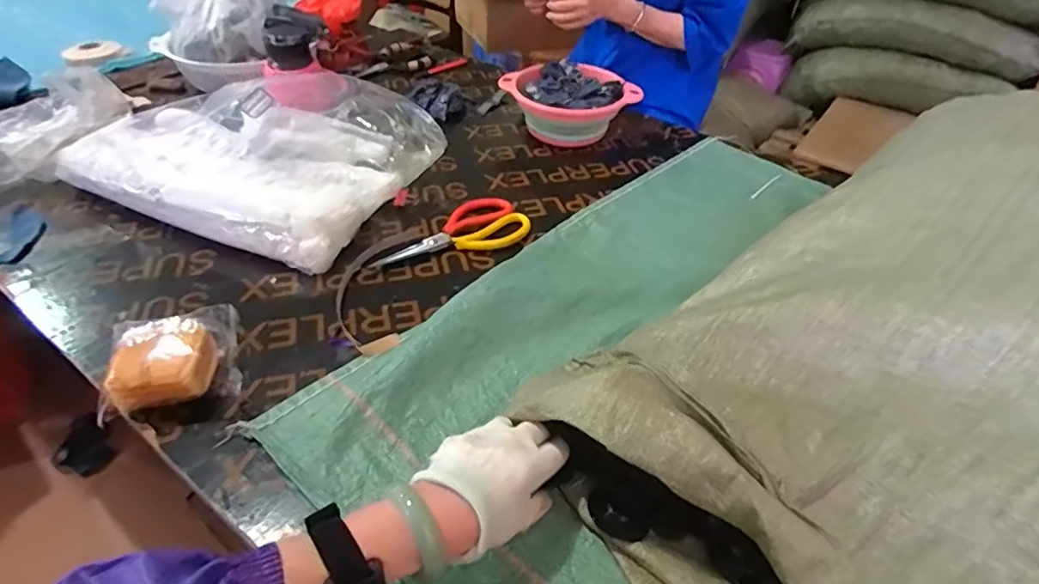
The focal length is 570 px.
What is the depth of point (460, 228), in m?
0.722
